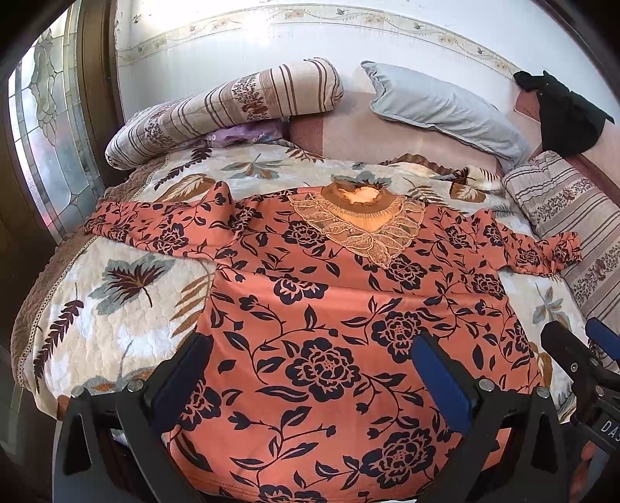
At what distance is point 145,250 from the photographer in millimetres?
346

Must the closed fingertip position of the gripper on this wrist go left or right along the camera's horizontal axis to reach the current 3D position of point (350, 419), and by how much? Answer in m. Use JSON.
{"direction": "right", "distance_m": 0.040}

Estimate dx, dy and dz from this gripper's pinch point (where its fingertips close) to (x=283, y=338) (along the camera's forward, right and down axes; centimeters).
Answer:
(12.4, -2.9, 4.6)

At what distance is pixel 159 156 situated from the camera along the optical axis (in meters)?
0.587

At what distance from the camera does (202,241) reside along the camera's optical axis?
0.350m

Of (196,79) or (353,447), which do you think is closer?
(353,447)

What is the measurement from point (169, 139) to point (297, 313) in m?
0.618

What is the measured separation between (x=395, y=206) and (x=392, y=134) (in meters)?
0.313

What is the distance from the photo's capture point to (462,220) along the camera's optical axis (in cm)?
45.0

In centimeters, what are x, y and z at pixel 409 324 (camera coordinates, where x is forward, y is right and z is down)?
(27.4, 12.6, 7.4)

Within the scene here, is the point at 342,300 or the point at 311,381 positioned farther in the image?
the point at 342,300

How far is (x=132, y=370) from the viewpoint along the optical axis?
206 mm

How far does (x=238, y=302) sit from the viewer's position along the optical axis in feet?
0.927

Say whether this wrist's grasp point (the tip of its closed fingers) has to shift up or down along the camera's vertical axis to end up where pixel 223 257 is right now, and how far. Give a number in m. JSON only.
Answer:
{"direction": "up", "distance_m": 0.046}

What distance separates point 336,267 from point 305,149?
0.472 meters

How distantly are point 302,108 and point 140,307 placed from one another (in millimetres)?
567

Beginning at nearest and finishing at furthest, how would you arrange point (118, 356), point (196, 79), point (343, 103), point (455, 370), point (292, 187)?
point (455, 370) → point (118, 356) → point (292, 187) → point (343, 103) → point (196, 79)

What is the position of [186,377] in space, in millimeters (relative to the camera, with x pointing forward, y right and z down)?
(80, -50, 46)

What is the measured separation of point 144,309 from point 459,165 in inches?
33.99

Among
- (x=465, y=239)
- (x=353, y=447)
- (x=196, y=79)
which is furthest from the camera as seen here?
(x=196, y=79)

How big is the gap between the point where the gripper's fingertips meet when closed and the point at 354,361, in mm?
137

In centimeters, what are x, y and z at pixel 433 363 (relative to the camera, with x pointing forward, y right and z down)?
(8.5, 5.3, 4.2)

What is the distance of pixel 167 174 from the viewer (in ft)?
1.776

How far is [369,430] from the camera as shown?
0.187m

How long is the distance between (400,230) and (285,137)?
470mm

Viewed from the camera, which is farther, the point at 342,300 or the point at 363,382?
the point at 342,300

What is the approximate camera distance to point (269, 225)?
401mm
